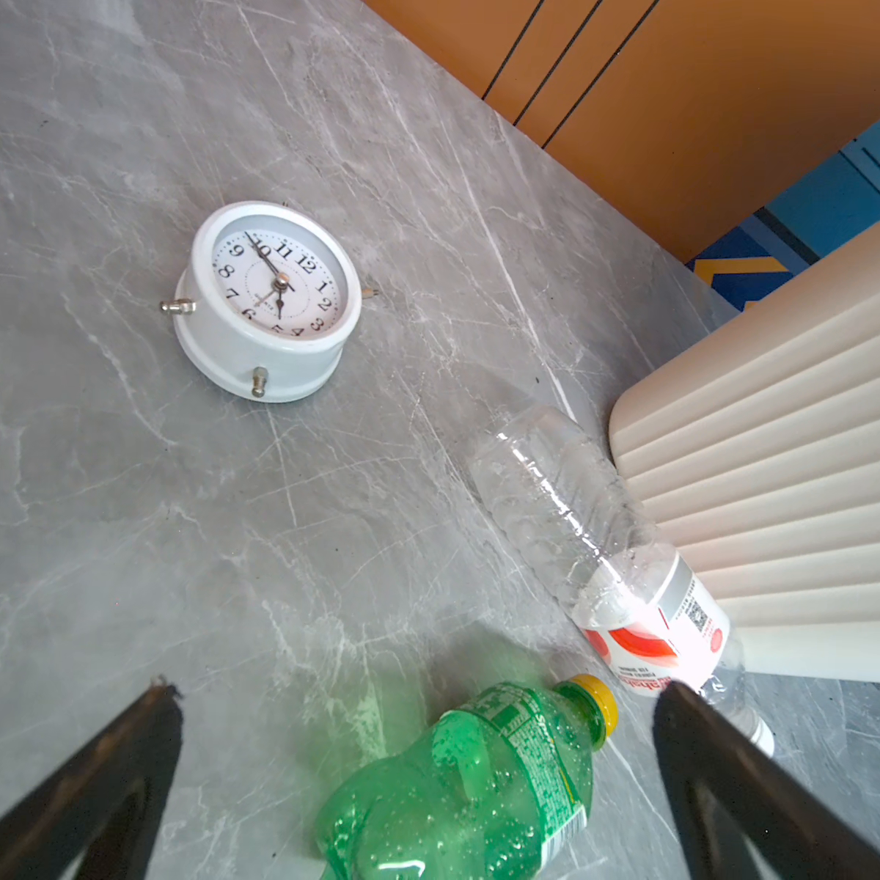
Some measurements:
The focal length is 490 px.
Question: Please provide the x, y, z coordinates, in cm, of the green bottle in a frame centered at the closed fingertips of the gripper and aligned with the camera (x right, y down, z forward).
Answer: (2.0, 7.7, 8.7)

Question: Please report the offset of the small white alarm clock from the fingertips as a signed x, y, z triple in cm along the camera axes x right, y down, z forward.
Answer: (-7.4, -10.6, 14.1)

